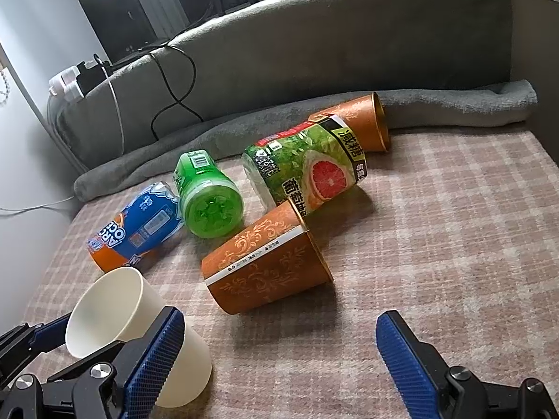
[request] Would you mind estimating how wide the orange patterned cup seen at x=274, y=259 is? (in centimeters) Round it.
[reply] Close to 6cm.
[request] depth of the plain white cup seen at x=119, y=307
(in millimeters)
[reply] Its depth is about 187mm.
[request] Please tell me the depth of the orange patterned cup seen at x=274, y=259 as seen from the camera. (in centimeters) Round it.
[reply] Depth: 19cm.
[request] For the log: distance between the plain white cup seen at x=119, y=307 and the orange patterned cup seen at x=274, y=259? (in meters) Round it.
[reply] Looks like 0.12m.
